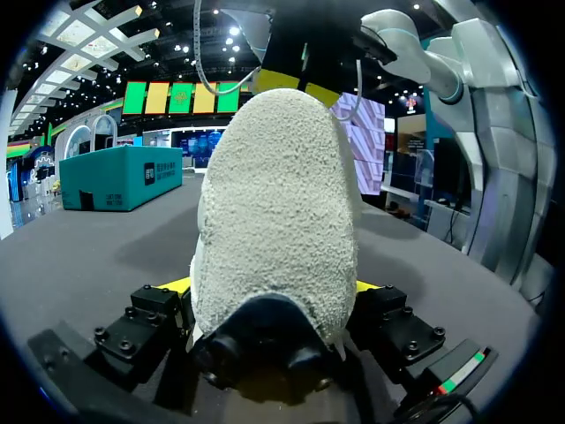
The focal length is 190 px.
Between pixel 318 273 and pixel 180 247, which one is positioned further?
pixel 180 247

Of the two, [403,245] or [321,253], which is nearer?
[321,253]

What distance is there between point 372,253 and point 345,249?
19.0cm

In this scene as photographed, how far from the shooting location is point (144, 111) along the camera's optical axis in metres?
4.079

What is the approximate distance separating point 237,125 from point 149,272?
6.55 inches

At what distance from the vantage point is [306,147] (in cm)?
6.4

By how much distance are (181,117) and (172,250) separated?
6.163m

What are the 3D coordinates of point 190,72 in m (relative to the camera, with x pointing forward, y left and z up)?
(4.279, 2.690, 4.373)

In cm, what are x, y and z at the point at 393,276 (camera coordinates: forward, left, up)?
(16.3, -12.7, -7.1)

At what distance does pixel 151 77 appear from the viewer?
370.2 cm

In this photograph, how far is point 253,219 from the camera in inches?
2.44

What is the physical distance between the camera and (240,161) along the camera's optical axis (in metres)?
0.065

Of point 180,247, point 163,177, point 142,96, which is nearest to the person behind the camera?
point 180,247

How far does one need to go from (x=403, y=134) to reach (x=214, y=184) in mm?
5143

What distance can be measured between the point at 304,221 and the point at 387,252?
0.219 meters

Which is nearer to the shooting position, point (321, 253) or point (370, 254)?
point (321, 253)

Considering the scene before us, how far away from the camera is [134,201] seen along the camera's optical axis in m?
0.329

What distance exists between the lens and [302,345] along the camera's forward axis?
0.049 m

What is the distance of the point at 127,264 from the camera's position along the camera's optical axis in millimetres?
151

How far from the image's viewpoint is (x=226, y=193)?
64 millimetres

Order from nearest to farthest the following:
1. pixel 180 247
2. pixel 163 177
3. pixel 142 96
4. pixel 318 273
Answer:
pixel 318 273 < pixel 180 247 < pixel 163 177 < pixel 142 96

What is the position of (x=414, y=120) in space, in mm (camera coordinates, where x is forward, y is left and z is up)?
(3124, -3309, 2136)

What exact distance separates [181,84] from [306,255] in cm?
661.7
